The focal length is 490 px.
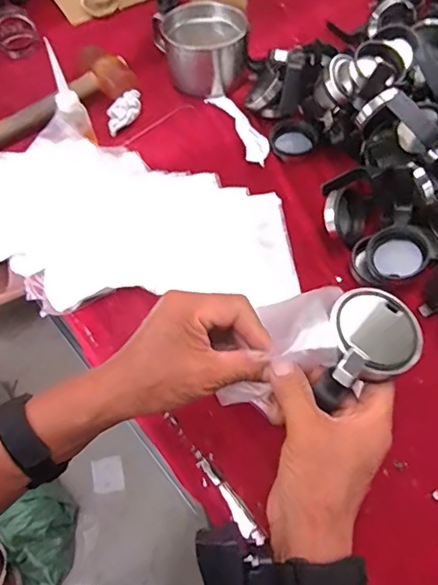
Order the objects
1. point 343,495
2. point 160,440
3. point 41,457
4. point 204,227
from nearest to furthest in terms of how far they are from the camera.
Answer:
point 343,495 < point 41,457 < point 160,440 < point 204,227

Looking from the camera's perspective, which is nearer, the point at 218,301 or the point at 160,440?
the point at 218,301

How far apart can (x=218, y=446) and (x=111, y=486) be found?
812 mm

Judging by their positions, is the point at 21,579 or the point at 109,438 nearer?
the point at 21,579

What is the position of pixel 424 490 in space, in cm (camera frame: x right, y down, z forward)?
(20.8, 20.0, 49.0)

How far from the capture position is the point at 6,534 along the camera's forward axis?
104.7cm

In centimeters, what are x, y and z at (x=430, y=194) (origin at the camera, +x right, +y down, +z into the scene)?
(26.1, -12.0, 60.4)

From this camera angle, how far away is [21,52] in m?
0.912

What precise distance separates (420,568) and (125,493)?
0.880m

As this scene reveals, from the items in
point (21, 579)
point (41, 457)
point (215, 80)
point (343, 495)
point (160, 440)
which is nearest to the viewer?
point (343, 495)

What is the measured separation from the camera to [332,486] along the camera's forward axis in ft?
1.006

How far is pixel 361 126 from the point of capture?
0.638m

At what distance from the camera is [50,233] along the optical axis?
0.633 m

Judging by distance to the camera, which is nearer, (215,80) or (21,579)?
(215,80)

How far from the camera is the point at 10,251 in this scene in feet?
2.006

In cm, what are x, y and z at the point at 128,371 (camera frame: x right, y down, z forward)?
(-6.7, 5.8, 35.9)

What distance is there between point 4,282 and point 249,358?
102.9 cm

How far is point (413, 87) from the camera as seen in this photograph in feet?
2.219

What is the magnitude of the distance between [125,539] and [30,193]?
84.0 cm

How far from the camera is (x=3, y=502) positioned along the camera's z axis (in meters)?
0.372

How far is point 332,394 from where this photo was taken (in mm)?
360

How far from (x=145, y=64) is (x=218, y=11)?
154 mm

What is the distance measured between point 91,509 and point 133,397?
971 millimetres
